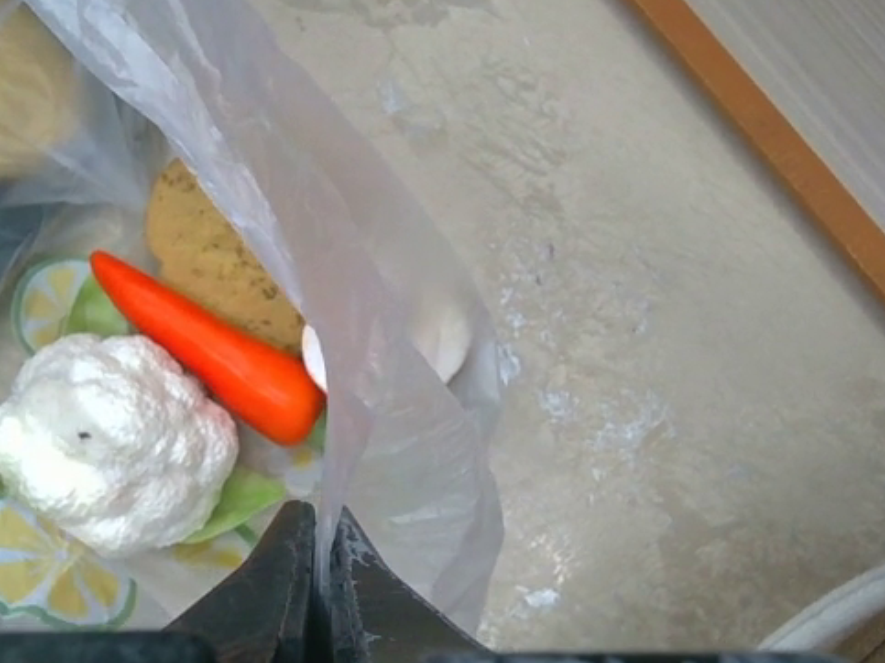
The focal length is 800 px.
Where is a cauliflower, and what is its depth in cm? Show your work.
Pixel: (112, 444)
Edge pixels: (18, 375), (213, 505)
Size in the image = sqrt((213 - 18)^2 + (505 - 375)^2) = 234 px
Physical size: about 11.2 cm
Depth = focal length * physical size / size in the image = 800 * 11.2 / 234 = 38.3 cm
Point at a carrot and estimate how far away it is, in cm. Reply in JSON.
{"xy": [253, 376], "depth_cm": 38.7}
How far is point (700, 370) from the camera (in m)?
0.414
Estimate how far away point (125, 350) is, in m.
0.382
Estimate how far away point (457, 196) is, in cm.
43.7
